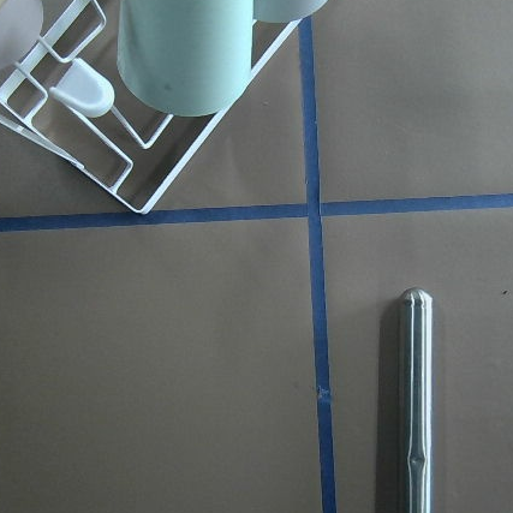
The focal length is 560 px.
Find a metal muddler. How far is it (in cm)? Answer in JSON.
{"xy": [416, 455], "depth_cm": 38.8}
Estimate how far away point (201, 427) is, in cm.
40.1
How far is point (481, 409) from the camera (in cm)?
40.6
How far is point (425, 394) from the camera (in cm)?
39.2
